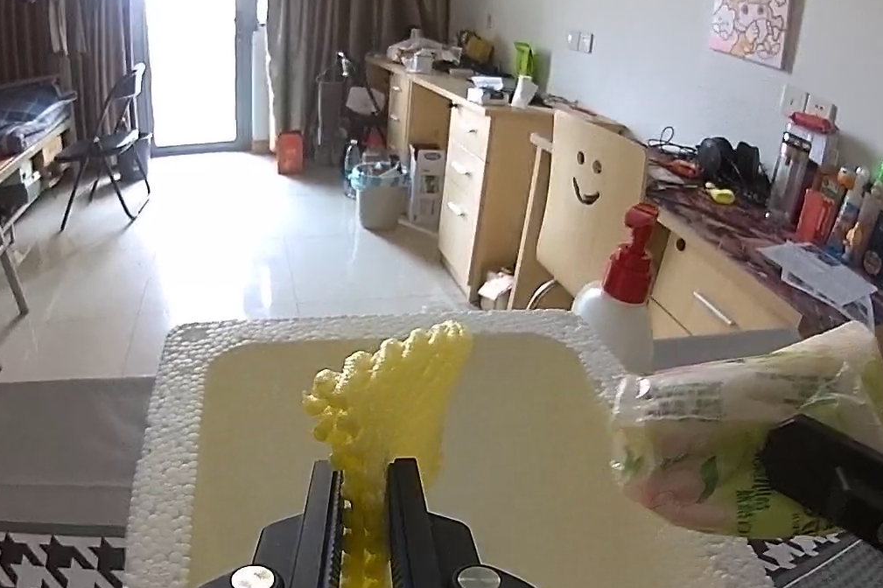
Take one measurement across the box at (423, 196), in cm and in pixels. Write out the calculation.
Real size: about 39.8 cm
Edges: (422, 227), (427, 145)
Apparent size = sqrt((427 - 422)^2 + (227 - 145)^2) = 82 px
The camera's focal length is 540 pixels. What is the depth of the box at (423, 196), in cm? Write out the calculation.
Distance = focal length * real size / apparent size = 540 * 39.8 / 82 = 262.1 cm
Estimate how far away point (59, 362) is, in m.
1.593
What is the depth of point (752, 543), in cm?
29.2
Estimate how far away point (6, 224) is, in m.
2.260
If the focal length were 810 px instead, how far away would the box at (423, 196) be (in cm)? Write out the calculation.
Distance = focal length * real size / apparent size = 810 * 39.8 / 82 = 393.1 cm
